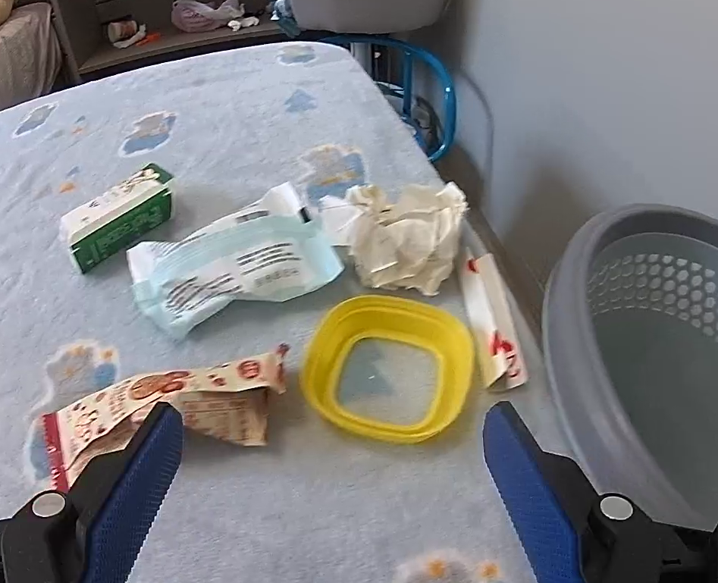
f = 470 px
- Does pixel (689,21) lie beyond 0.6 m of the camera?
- No
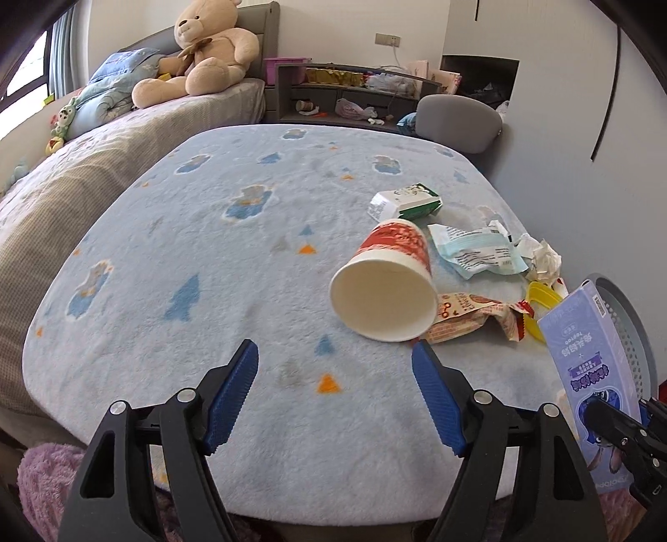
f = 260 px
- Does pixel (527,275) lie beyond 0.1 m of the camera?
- Yes
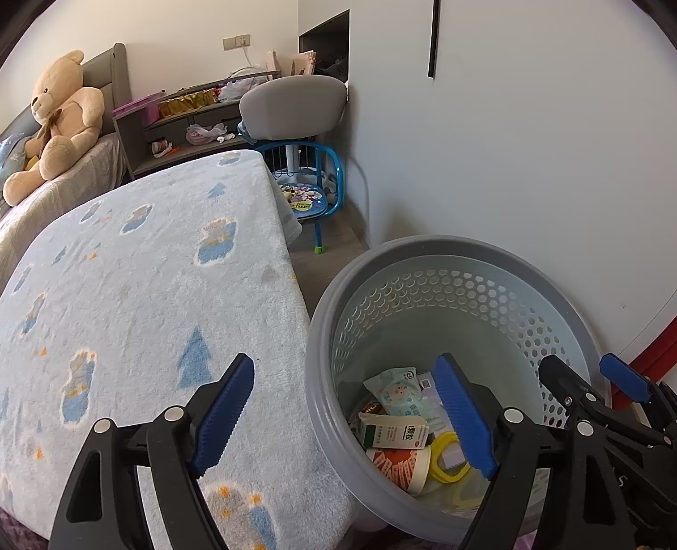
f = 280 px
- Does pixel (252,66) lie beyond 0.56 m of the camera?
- Yes
